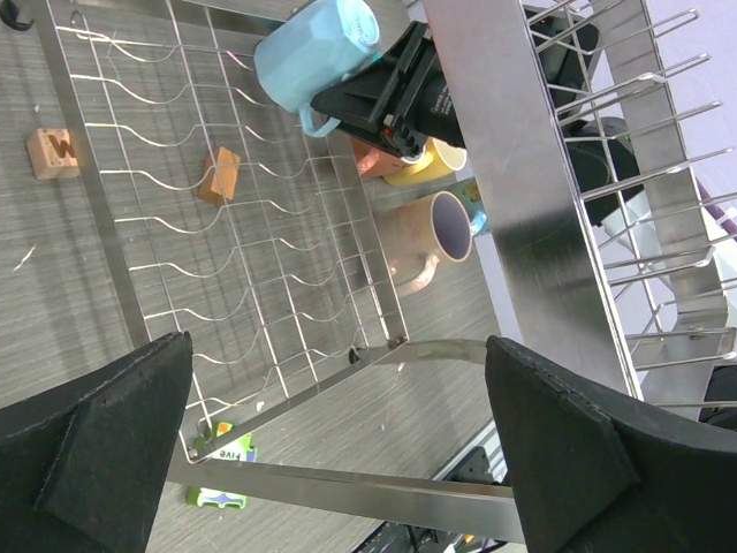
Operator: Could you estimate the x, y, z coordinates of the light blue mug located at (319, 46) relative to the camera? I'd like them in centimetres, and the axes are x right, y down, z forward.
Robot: (-2.3, -20.9, 44.5)
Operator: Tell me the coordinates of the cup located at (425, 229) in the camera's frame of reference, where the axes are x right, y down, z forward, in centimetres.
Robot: (9.2, -5.7, 56.8)
